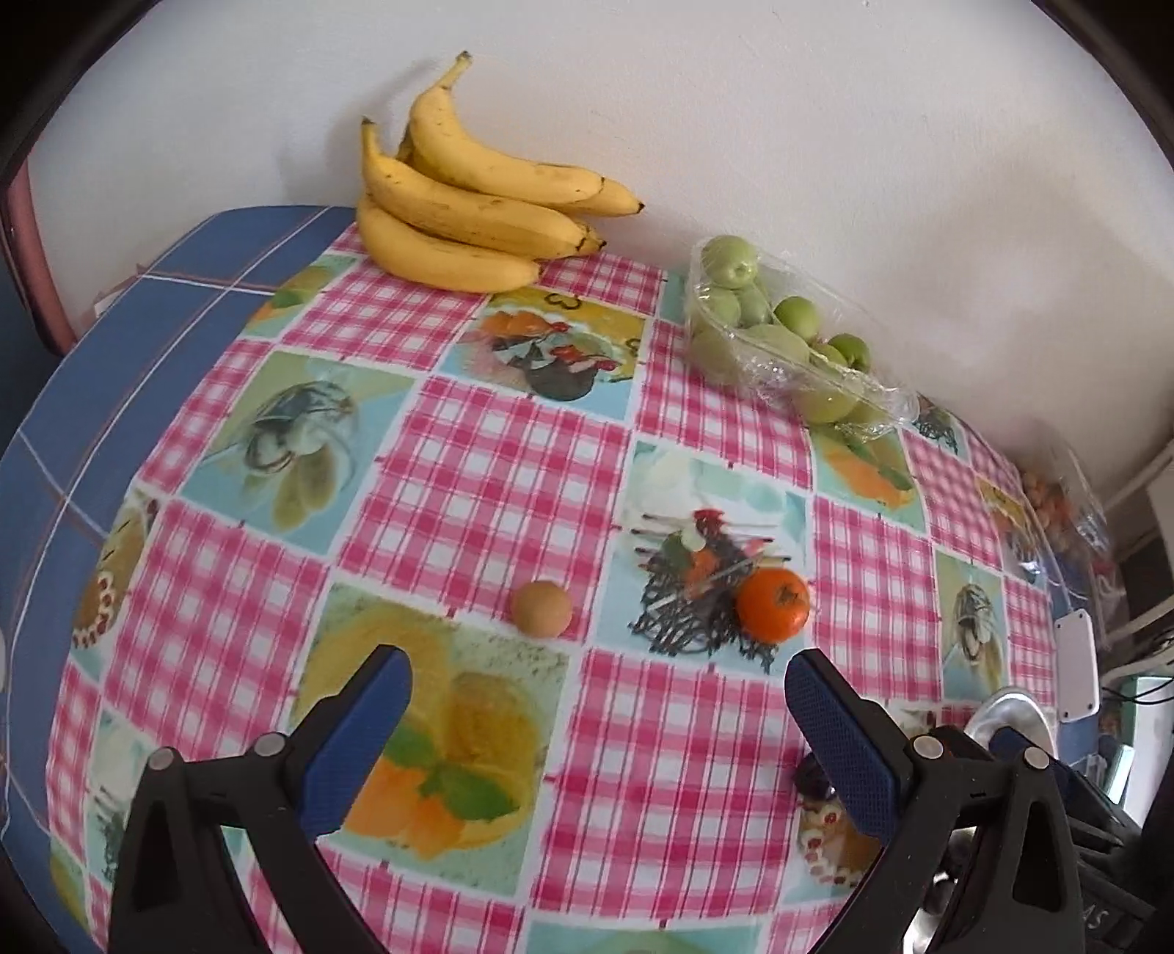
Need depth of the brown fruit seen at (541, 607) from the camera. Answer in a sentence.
Seen from the camera, the brown fruit seen at (541, 607) lies at a depth of 179 mm.
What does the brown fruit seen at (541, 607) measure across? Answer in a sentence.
The true width of the brown fruit seen at (541, 607) is 28 mm.
